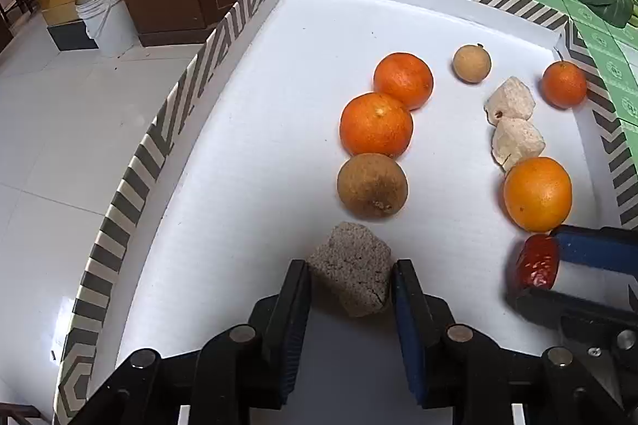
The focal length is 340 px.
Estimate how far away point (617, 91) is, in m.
0.218
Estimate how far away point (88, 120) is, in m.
1.151
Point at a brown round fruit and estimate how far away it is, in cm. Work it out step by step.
Location: (371, 183)
Endpoints: (337, 185), (407, 185)
Size in pixels = 407 − 337 = 70 px
Real size ≈ 2.7 cm
Depth = focal length × real size / size in pixels = 340 × 2.7 / 70 = 13.1 cm
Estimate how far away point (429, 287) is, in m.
0.131
